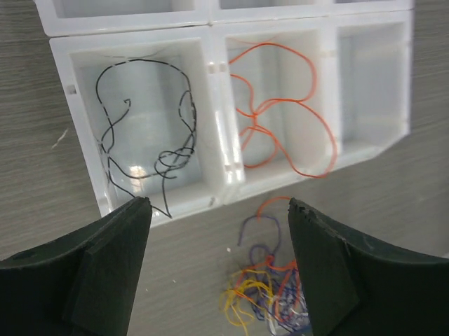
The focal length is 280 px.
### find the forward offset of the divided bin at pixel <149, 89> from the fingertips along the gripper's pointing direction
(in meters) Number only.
0.169

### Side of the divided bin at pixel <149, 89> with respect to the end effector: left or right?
left

